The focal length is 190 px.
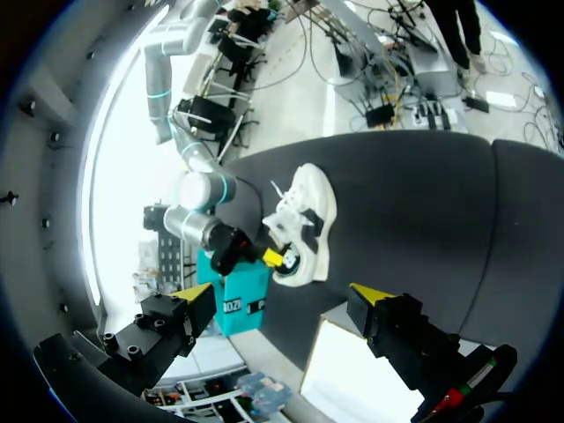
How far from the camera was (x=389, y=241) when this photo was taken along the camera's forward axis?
0.311 m

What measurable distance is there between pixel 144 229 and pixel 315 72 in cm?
333.9

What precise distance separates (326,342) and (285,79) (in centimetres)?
254.8

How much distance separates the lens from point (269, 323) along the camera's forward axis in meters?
0.606

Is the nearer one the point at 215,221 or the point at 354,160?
the point at 354,160

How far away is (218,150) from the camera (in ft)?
10.458

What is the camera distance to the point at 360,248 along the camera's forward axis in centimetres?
36.1

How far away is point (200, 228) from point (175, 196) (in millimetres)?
2871

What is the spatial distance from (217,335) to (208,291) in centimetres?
370.8

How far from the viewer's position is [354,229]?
1.234 feet

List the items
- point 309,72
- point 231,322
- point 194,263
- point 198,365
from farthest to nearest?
point 194,263, point 198,365, point 309,72, point 231,322

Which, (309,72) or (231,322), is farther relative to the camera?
(309,72)

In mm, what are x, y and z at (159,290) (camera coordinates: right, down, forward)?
(-2321, 1383, 2745)

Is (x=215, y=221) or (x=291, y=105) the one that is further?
(x=291, y=105)

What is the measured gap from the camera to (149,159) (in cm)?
238.2

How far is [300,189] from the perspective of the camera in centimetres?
40.2

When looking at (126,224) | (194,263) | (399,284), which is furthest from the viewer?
(194,263)

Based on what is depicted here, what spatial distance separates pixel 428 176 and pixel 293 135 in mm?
1668

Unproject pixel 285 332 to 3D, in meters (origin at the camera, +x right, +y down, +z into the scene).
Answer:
(0.006, 0.384, 0.533)

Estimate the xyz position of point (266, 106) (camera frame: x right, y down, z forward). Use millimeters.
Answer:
(-227, -1495, 2192)

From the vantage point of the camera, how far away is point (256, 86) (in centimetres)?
250.3

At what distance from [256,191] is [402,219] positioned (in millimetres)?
528

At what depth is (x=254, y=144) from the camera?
7.719ft
